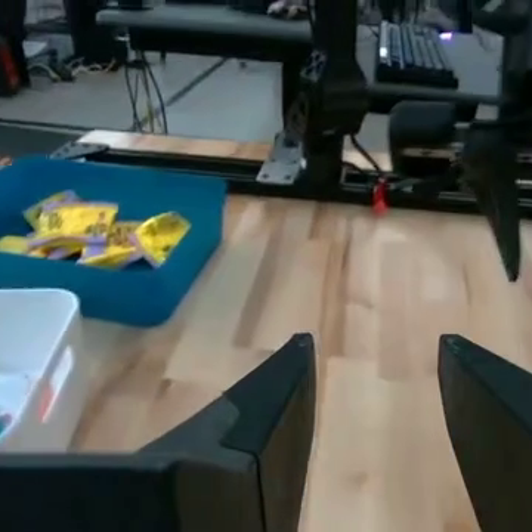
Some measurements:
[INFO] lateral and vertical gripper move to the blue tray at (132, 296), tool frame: 7 inches left, 4 inches down
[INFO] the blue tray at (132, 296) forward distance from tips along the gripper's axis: 11 inches
